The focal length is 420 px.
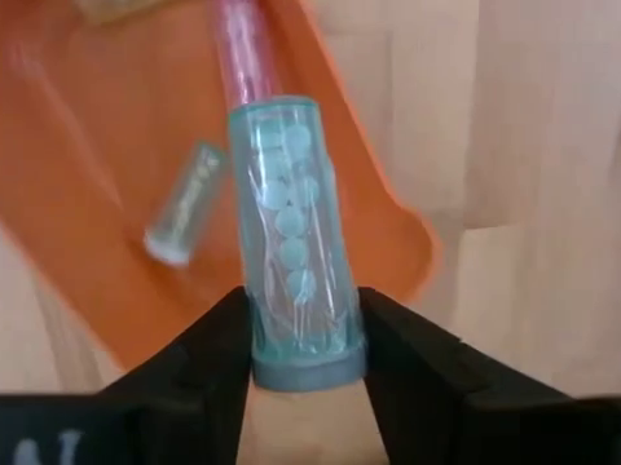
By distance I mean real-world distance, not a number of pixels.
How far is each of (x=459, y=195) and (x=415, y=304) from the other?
0.251 ft

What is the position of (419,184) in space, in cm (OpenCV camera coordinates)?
(6.3, -2.9, 25.4)

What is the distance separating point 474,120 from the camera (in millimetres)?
246

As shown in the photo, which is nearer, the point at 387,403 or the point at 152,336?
the point at 387,403

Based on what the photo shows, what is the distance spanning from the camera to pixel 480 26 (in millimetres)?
227

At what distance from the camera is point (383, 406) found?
92mm

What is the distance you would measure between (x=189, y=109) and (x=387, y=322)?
17.1cm

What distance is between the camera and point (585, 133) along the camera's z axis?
10.30 inches

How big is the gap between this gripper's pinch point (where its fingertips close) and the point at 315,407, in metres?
0.224

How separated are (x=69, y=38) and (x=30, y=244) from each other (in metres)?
0.109

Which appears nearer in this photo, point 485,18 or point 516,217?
point 485,18

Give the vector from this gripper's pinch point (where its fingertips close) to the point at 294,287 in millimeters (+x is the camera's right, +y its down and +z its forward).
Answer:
(-3, -7, -21)

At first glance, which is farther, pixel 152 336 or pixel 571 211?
pixel 571 211

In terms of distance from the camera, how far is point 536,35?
0.234 m

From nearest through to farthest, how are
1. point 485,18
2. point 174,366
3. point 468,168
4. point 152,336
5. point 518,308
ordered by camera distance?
point 174,366 → point 152,336 → point 485,18 → point 468,168 → point 518,308

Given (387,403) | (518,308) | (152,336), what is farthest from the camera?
(518,308)

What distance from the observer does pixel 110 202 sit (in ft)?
0.716

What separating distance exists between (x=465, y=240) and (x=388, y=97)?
10.5cm

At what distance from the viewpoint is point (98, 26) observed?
19.1cm

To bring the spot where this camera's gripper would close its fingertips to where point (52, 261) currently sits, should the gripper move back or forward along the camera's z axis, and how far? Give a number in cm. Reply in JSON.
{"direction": "forward", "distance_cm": 4.3}

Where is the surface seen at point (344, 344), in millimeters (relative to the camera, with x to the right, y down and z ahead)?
(7, 23, 89)

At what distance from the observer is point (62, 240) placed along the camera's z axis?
16.5 centimetres

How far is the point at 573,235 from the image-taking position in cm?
28.8

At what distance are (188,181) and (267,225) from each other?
0.149 m

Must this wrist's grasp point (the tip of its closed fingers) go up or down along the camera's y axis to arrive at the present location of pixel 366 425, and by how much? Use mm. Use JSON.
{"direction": "down", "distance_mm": 127}

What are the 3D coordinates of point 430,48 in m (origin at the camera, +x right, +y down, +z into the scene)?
(0.062, -0.097, 0.226)

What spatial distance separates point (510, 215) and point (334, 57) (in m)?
0.148
